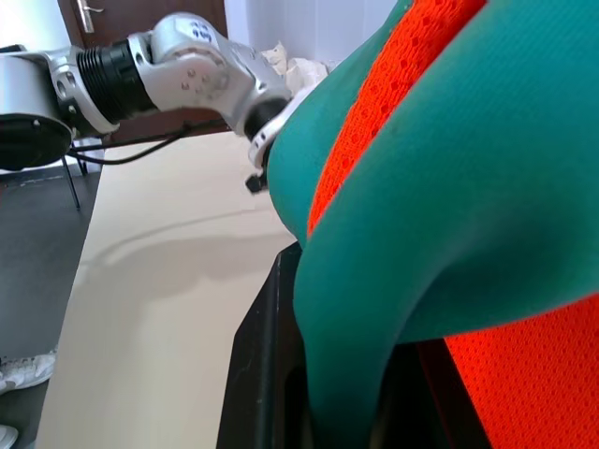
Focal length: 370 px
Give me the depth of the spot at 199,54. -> From the viewpoint of this photo, the spot at 199,54 is 0.275 m away.
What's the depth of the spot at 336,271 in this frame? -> The spot at 336,271 is at a depth of 0.057 m.
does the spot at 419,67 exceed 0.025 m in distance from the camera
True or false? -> true
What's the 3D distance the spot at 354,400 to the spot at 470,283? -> The straight-line distance between the spot at 354,400 and the spot at 470,283 is 0.027 m.
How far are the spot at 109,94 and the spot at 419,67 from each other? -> Measured in 3D, the distance from the spot at 109,94 to the spot at 419,67 is 0.284 m.
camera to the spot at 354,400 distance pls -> The depth of the spot at 354,400 is 0.058 m.
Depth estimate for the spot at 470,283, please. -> The estimated depth of the spot at 470,283 from the camera is 0.060 m.
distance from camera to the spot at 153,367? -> The spot at 153,367 sits 0.270 m from the camera.
